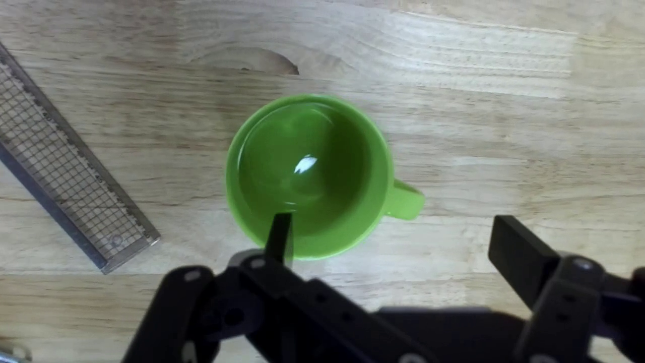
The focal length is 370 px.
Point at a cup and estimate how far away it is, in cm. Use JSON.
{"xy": [312, 176], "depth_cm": 27.3}
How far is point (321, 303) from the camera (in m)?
0.089
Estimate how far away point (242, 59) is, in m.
0.255
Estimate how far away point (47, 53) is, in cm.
23.6
